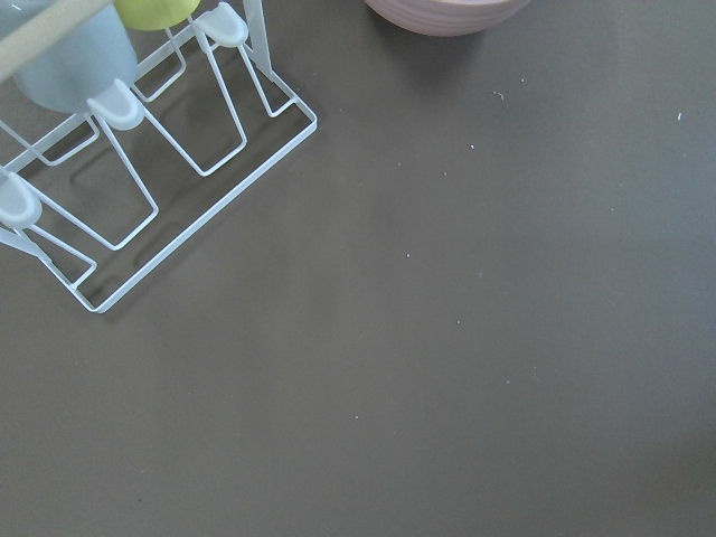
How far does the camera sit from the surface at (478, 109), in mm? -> 447
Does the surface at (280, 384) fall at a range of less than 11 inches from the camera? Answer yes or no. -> No
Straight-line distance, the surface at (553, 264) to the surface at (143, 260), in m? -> 0.33
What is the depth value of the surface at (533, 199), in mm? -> 436
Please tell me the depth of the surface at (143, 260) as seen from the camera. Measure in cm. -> 40
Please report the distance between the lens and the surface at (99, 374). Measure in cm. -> 38
